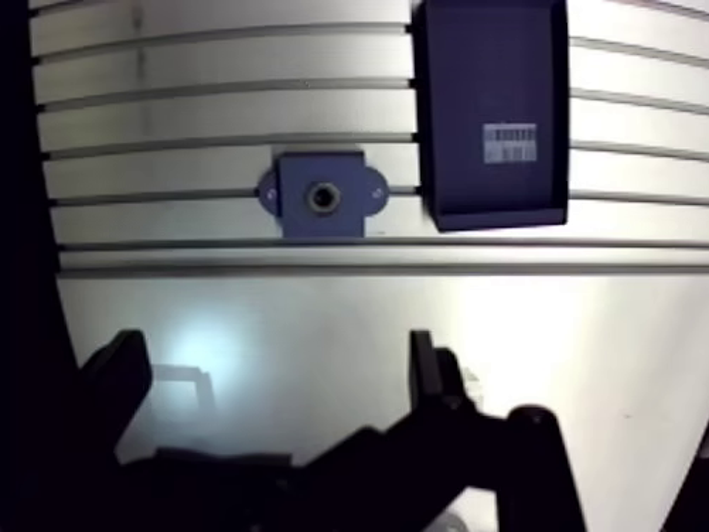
The spot at pixel (x=483, y=220) is how far from the camera?
Approx. 481 mm.
Guess how far the spot at pixel (x=554, y=273) is from the lens.
Approx. 521 mm.
the spot at pixel (x=674, y=495) further than 400 mm from cam
Yes.
does the spot at pixel (x=268, y=95) sit further than 290 mm away from the lens
Yes.
Depth estimate for the spot at pixel (x=515, y=54), please.
Approx. 443 mm.
